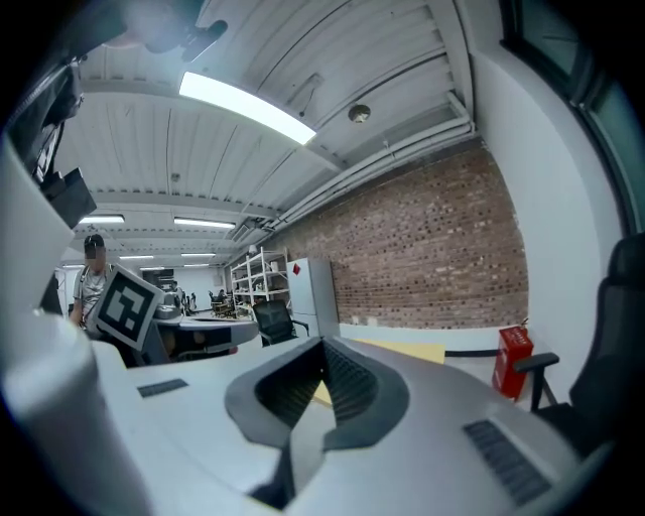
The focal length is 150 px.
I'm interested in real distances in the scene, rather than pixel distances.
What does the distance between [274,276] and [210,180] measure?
8.226 feet

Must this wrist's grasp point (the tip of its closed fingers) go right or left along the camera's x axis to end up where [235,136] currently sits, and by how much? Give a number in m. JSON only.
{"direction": "left", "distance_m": 0.965}

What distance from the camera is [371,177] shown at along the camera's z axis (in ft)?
6.430

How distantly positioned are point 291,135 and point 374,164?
1.040 m

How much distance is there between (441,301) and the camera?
1444 millimetres

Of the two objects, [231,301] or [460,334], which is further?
[231,301]

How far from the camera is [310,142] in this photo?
1.515 m

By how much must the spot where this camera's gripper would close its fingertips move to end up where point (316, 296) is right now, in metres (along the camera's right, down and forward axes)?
(-0.117, 0.455, 1.992)

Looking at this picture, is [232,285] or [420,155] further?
[232,285]

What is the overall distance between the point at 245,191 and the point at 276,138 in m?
1.231

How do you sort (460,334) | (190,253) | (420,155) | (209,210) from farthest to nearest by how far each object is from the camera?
1. (190,253)
2. (209,210)
3. (420,155)
4. (460,334)

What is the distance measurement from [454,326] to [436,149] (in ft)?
6.825

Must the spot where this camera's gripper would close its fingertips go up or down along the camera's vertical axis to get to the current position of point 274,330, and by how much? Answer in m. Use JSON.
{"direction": "down", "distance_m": 0.800}

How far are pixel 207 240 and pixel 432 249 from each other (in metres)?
4.779

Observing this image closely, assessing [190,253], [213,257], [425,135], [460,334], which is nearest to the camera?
[425,135]

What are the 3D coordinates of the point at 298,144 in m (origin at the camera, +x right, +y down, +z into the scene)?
(-0.287, -1.237, 1.374)

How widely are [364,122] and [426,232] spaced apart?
56.96 inches

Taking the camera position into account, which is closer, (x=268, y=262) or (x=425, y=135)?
(x=425, y=135)

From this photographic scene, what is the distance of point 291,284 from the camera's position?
2.290 meters

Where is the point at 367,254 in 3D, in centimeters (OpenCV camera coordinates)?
(58.1, -8.7, 207.9)

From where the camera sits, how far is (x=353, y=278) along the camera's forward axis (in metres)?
2.234

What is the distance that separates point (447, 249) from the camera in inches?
55.30

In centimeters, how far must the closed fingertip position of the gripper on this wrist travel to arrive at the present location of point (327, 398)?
59.6

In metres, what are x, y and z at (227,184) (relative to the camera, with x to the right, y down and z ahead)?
(-1.527, -1.176, 1.971)

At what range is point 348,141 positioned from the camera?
1.617 m

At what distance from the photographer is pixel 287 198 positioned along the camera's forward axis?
2761mm

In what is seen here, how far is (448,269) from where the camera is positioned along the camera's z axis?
55.18 inches
